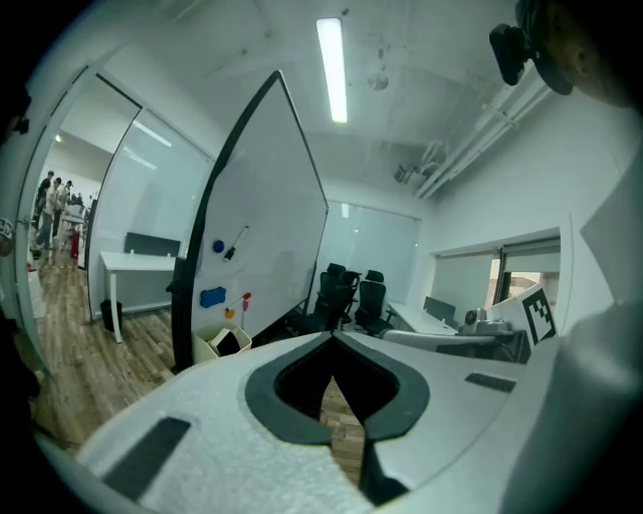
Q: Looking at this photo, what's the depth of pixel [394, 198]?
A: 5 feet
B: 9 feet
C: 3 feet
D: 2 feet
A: B
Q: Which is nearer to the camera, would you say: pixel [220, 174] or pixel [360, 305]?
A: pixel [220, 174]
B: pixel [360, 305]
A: A
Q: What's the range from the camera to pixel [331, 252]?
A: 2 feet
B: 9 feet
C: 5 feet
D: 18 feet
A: B
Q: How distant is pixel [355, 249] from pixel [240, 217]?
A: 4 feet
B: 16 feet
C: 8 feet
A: C
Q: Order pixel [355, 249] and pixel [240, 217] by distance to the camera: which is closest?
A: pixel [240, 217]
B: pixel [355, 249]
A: A
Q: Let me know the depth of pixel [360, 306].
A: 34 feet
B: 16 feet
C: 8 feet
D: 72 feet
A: C
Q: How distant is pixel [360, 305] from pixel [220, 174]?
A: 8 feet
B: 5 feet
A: A
